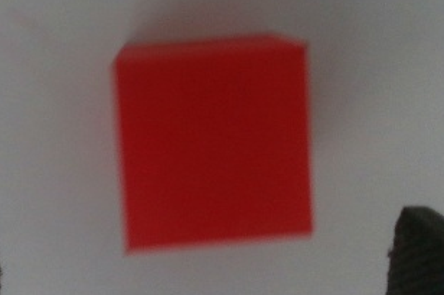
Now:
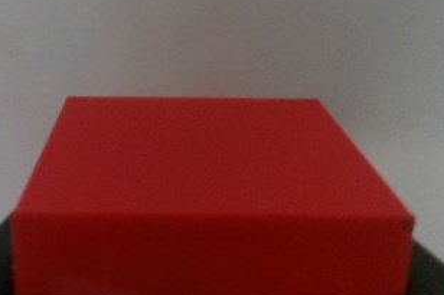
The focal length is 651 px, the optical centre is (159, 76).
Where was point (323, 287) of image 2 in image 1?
moved
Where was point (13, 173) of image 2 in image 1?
[12, 158]
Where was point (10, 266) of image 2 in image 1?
on the gripper
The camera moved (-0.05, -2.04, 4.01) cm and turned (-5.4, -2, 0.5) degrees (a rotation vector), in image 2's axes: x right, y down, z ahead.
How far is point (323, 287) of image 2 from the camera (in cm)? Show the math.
Match in image 1: it moved, so can't triangulate
Estimated depth ≈ 9.4 cm
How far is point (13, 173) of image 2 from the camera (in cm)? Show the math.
Match in image 1: (12, 158)
Lens distortion: small
Corrected for the turn = (12, 158) rotated by (5.4, 2, -0.5) degrees = (37, 97)
Shift in y = 97 - 173 = -76 px
Pixels from centre = 97 - 76 = 21 px
Depth = (focal length * move down - pixels from centre * move ahead) / shift = (651 * (-2.04) - 21 * 4.01) / (-76) = (-1328.04 - 84.21) / (-76) = -1412.25 / (-76) = 18.6 cm
